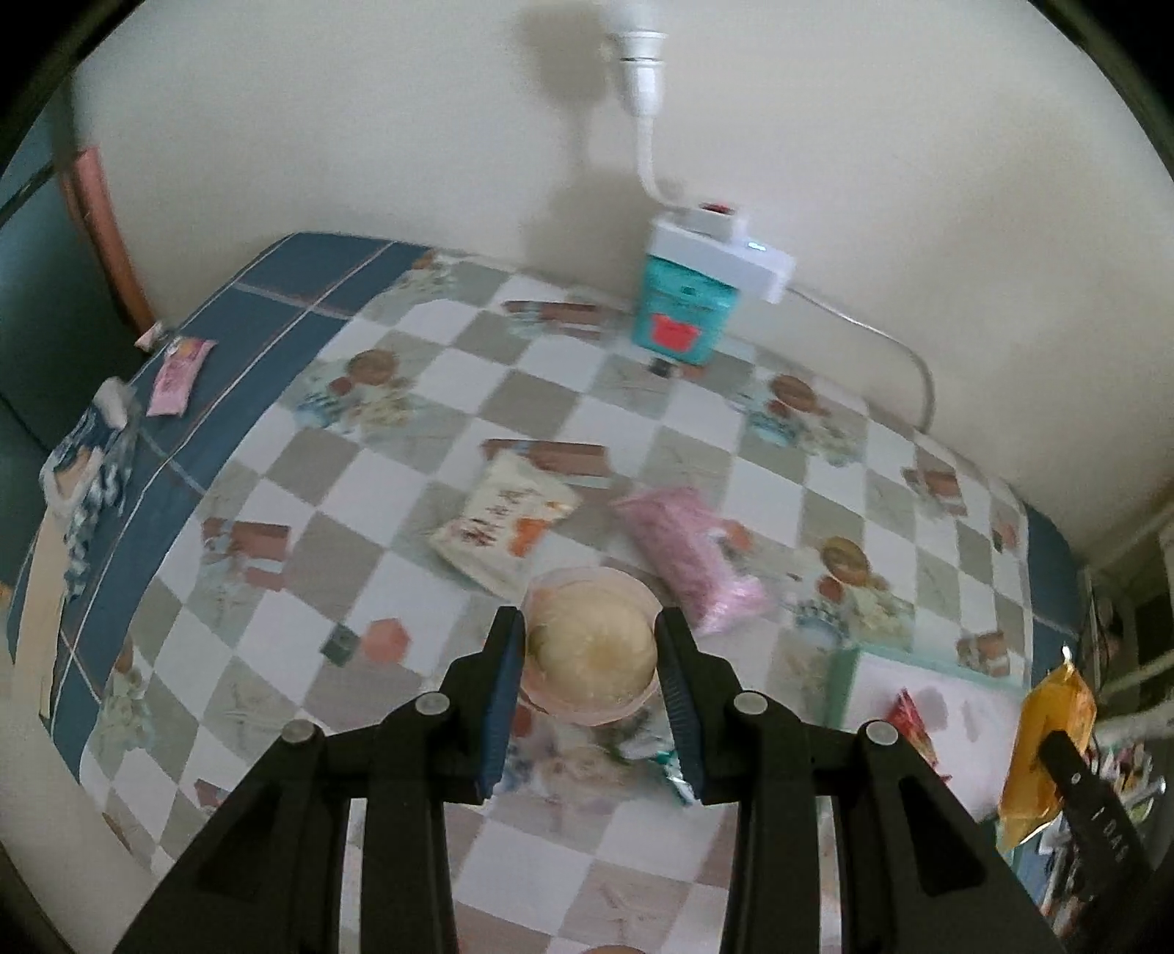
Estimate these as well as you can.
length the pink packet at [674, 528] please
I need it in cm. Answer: Roughly 9.8 cm.
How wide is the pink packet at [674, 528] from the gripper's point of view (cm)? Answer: It's about 5.1 cm across.
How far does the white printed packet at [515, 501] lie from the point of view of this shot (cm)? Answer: The depth is 28.7 cm.
